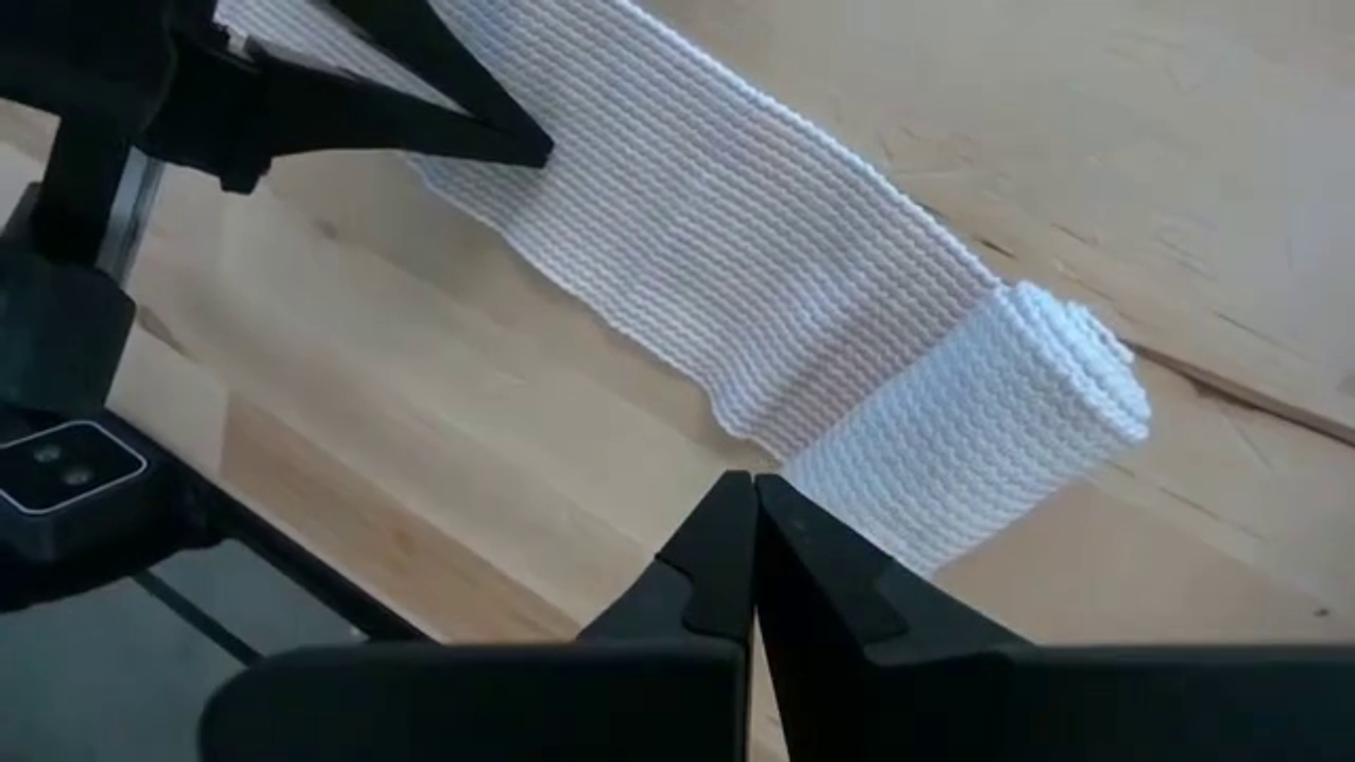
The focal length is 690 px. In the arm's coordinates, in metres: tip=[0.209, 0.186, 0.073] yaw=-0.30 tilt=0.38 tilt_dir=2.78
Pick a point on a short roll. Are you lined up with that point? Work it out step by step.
Short roll: at (991, 407)
Spot straight below the gripper: (843, 359)
Offset right in the image ≈ 0.036 m
Offset up in the image ≈ -0.001 m
Image right, in the arm's axes = (cos(yaw), sin(yaw)) = (cos(-0.30), sin(-0.30)) = (0.955, -0.296)
Image up, in the arm's axes = (-sin(yaw), cos(yaw)) = (0.296, 0.955)
Move = offset right × image right + offset up × image up = 0.036 × (0.955, -0.296) + (-0.001) × (0.296, 0.955) = (0.034, -0.012) m
New position = tip + move = (0.209, 0.186) + (0.034, -0.012) = (0.243, 0.174) m
Distance to move = √(0.034² + (-0.012)²) = 0.036 m
Lined up (within 0.02 m)? 0.036 ≥ 0.02, so no
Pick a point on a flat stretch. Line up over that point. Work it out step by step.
Flat stretch: at (634, 191)
Spot straight below the gripper: (843, 359)
Offset right in the image ≈ -0.062 m
Offset up in the image ≈ 0.042 m
Image right, in the arm's axes = (cos(yaw), sin(yaw)) = (cos(-0.30), sin(-0.30)) = (0.955, -0.296)
Image up, in the arm's axes = (-sin(yaw), cos(yaw)) = (0.296, 0.955)
Move = offset right × image right + offset up × image up = -0.062 × (0.955, -0.296) + 0.042 × (0.296, 0.955) = (-0.047, 0.058) m
New position = tip + move = (0.209, 0.186) + (-0.047, 0.058) = (0.162, 0.244) m
Distance to move = √((-0.047)² + 0.058²) = 0.075 m
Lined up to begin with (within 0.02 m)? 0.075 ≥ 0.02, so no
